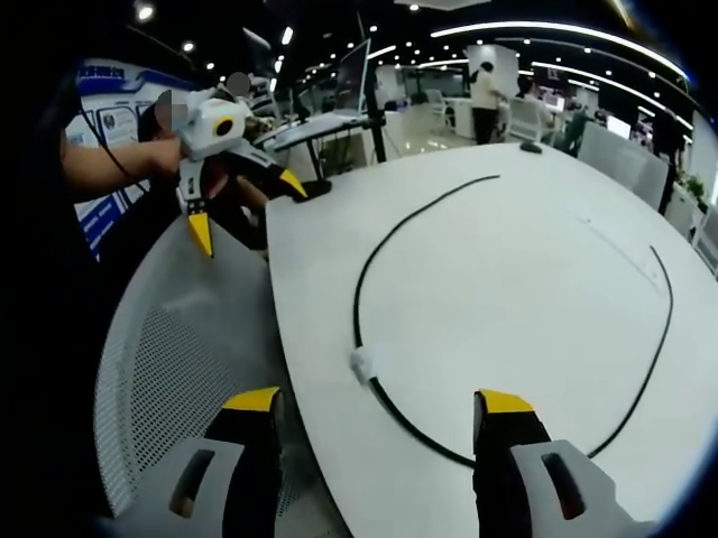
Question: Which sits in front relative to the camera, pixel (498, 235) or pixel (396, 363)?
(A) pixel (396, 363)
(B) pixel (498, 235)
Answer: (A)

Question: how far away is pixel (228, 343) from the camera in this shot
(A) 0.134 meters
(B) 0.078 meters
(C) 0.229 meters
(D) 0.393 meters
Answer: (C)

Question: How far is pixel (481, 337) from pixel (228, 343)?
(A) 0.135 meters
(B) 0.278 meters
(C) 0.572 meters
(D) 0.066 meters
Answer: (B)

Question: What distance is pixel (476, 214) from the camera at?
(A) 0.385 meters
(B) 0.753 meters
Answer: (A)

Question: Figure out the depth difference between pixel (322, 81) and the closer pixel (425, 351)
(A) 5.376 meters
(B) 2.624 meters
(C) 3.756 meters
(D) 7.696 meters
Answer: (C)

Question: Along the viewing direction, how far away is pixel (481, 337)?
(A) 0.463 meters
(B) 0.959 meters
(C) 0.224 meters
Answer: (C)

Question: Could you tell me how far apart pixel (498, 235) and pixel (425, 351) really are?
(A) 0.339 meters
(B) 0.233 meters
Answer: (B)

